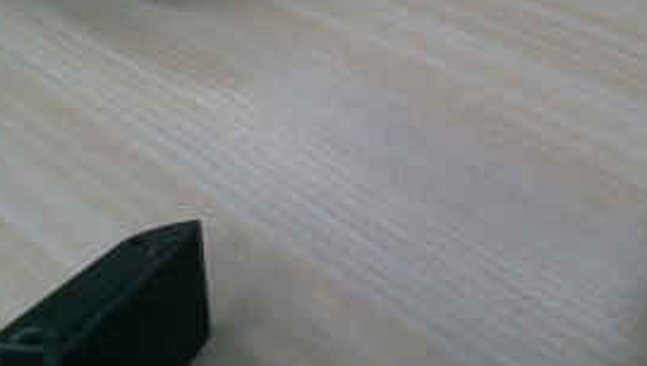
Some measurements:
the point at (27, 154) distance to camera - 13.3 cm
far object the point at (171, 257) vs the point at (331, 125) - the point at (331, 125)
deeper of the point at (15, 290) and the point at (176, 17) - the point at (176, 17)
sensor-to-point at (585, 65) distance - 12.4 cm
